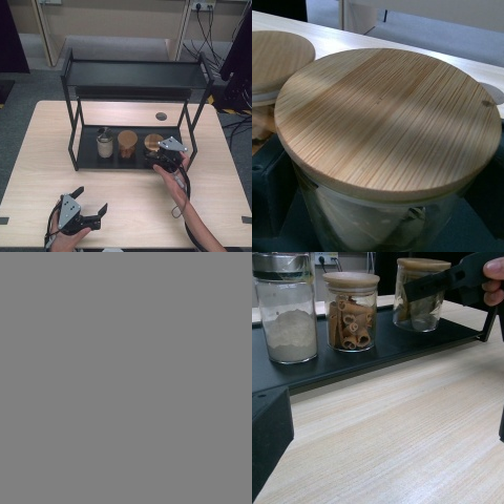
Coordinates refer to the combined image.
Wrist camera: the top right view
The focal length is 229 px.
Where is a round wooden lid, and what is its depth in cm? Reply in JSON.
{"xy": [387, 121], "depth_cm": 7.4}
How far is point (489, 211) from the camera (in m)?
0.079
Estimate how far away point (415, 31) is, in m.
2.364
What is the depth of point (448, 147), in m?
0.066
